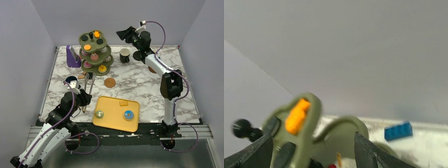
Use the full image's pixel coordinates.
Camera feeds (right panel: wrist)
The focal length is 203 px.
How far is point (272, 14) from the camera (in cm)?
40.8
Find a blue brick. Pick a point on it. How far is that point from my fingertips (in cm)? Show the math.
Where the fingertips would meet: at (313, 138), depth ≈ 14.9 cm
Blue brick: at (398, 132), depth ≈ 48.4 cm
Ahead = object depth − fingertip depth = 48.4 − 14.9 = 33.5 cm
Right of the fingertips ≈ 19.1 cm
Down from the fingertips ≈ 2.9 cm
Straight-line distance = √(ahead² + right² + down²) = √(33.5² + 19.1² + 2.9²) = 38.7 cm
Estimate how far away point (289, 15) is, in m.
0.380
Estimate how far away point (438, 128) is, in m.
0.438
